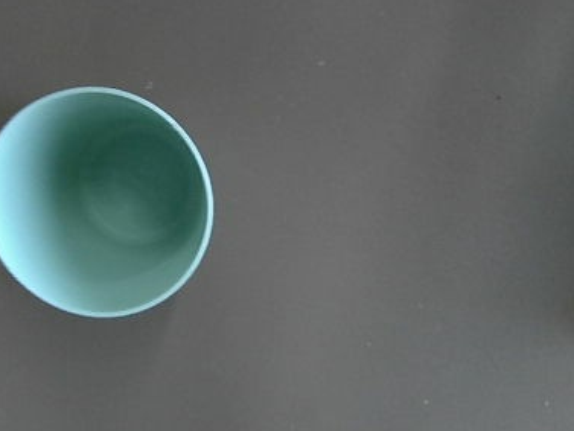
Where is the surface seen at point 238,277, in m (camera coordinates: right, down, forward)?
(-0.022, 0.028, 0.319)

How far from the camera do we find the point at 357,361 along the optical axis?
325 millimetres

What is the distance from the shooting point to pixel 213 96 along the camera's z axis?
0.309 m

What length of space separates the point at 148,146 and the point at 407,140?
0.115 metres

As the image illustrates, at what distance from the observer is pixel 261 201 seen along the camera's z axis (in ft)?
1.033

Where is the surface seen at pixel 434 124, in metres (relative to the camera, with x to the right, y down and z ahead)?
(0.065, -0.040, 0.313)

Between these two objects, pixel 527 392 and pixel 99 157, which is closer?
pixel 99 157

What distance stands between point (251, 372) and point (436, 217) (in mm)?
109

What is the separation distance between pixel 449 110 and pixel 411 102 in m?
0.017

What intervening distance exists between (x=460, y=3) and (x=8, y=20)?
0.198m

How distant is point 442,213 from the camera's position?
0.318 meters

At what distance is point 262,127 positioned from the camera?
31.1cm

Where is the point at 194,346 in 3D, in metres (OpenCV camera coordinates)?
(-0.043, 0.060, 0.321)

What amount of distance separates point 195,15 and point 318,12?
0.177 ft

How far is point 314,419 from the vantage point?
0.327 metres

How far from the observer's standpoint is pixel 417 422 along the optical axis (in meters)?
0.329

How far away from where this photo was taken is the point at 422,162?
315 millimetres

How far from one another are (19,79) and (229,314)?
141 millimetres

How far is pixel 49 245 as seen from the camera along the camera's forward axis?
0.263 m
